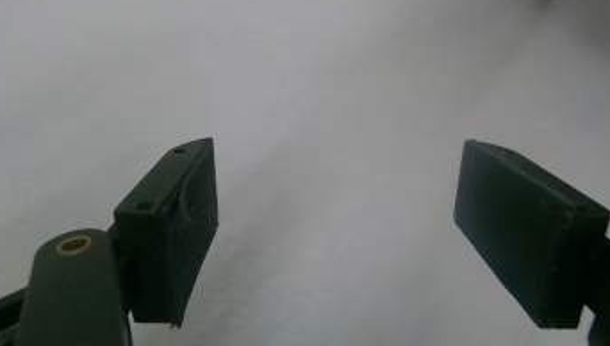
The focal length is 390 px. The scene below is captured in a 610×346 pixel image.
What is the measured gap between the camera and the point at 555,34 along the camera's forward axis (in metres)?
0.278

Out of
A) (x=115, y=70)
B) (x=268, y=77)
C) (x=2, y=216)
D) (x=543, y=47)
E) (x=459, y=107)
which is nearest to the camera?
(x=2, y=216)

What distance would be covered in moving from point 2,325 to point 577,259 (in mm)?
99

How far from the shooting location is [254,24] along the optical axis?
20.1cm

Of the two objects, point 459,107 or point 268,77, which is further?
point 459,107

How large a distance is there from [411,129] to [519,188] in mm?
121

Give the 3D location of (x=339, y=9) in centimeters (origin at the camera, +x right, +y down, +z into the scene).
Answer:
(2.0, -9.6, 22.4)

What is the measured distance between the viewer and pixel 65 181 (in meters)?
0.141

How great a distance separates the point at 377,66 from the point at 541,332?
0.149 metres

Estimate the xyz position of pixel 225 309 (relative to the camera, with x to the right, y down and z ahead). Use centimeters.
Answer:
(-2.8, 4.8, 13.8)

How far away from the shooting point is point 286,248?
0.154 meters

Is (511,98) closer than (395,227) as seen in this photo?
No

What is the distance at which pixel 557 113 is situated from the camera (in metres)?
0.240

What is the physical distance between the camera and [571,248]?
7.2 centimetres

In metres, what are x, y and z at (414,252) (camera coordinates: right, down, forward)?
(0.047, 0.034, 0.170)

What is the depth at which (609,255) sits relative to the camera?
7.0 cm

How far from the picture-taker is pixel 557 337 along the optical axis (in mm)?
172

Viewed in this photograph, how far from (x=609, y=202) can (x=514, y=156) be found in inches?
6.95

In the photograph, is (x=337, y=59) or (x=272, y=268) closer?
(x=272, y=268)

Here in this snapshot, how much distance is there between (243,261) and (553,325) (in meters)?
0.100

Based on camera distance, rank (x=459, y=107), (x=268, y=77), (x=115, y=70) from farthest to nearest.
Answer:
(x=459, y=107), (x=268, y=77), (x=115, y=70)

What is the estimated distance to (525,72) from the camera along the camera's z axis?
24.9cm

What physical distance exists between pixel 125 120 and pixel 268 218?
7.2 centimetres
